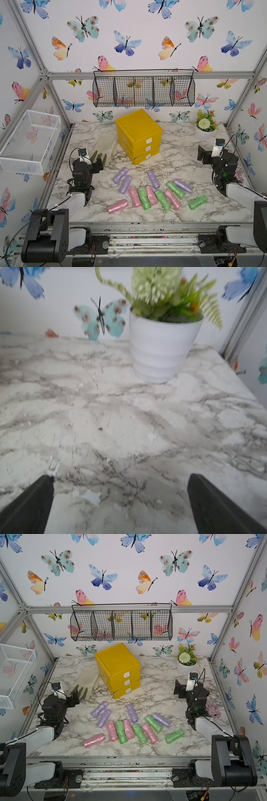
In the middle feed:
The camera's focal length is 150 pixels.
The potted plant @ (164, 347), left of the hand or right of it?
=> right
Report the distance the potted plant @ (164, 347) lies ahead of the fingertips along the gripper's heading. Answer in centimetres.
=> 19.4 cm
